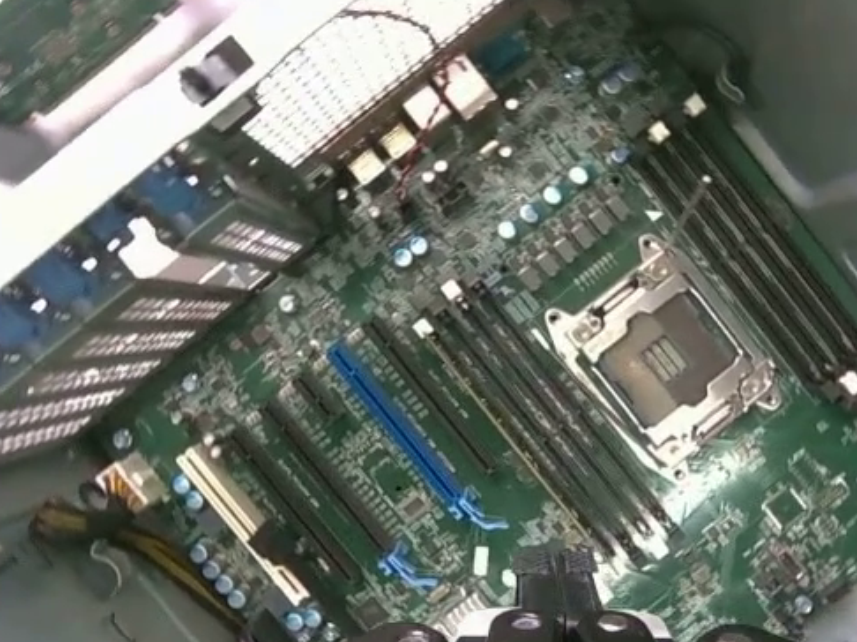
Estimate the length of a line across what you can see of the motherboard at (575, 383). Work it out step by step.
Physical size ≈ 30.5 cm
Edges: (280, 619), (792, 211)
Apparent size = sqrt((792 - 280)^2 + (619 - 211)^2) = 655 px
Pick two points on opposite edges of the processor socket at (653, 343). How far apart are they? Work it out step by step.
Physical size ≈ 8.1 cm
Edges: (612, 290), (720, 427)
Apparent size = sqrt((720 - 612)^2 + (427 - 290)^2) = 174 px
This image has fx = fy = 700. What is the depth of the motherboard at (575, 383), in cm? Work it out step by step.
Depth = focal length * physical size / apparent size = 700 * 30.5 / 655 = 32.6 cm
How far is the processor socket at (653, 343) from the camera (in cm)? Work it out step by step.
Depth = focal length * physical size / apparent size = 700 * 8.1 / 174 = 32.6 cm
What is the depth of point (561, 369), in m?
0.324
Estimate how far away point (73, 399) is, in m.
0.269
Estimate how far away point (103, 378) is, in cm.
27.3
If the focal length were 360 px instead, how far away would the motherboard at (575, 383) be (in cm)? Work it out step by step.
Depth = focal length * physical size / apparent size = 360 * 30.5 / 655 = 16.8 cm
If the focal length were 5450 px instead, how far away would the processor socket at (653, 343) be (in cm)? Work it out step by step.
Depth = focal length * physical size / apparent size = 5450 * 8.1 / 174 = 253.7 cm
